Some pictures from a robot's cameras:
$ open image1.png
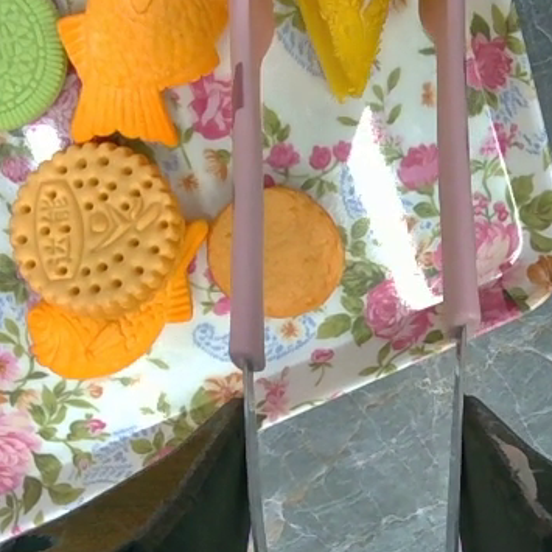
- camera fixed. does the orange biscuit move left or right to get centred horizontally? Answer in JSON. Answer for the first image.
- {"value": "right"}
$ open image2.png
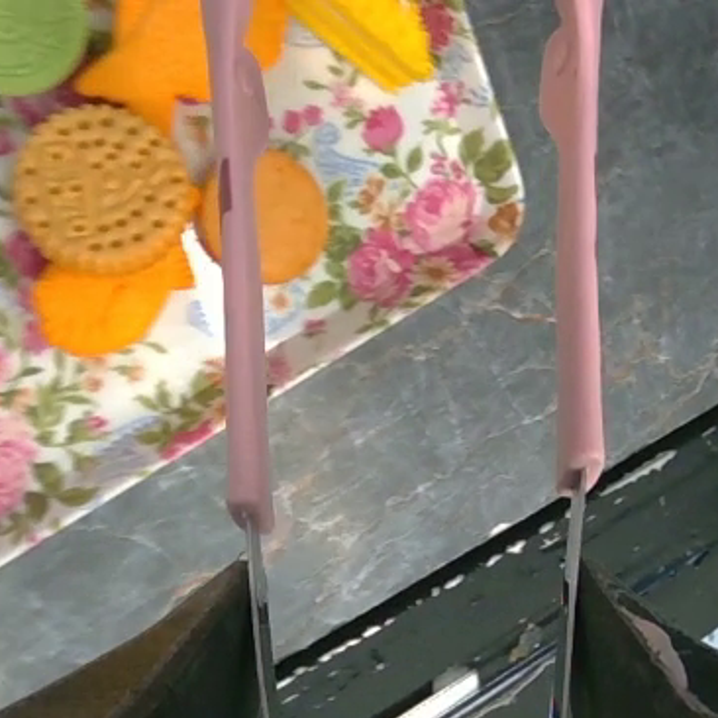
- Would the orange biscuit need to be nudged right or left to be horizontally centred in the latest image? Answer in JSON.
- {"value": "right"}
